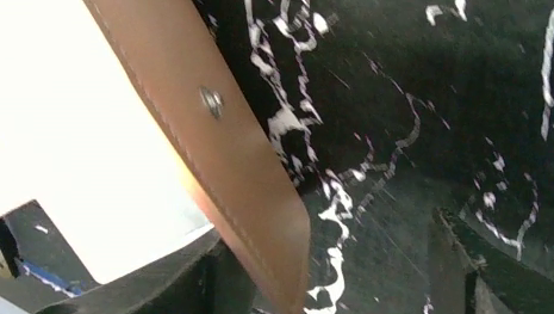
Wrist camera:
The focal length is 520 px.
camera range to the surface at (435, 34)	0.13m
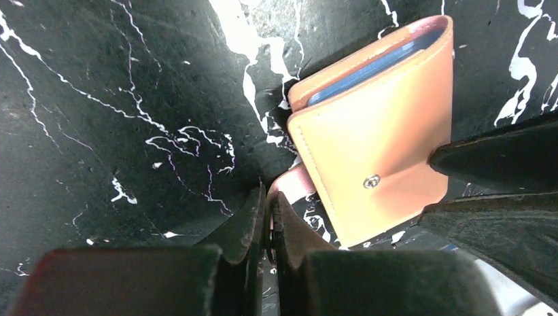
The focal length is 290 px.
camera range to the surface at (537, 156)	0.12m
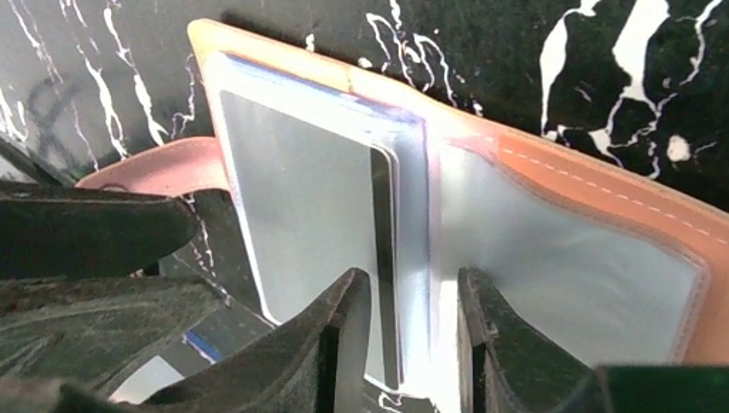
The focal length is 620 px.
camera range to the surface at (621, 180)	0.10m
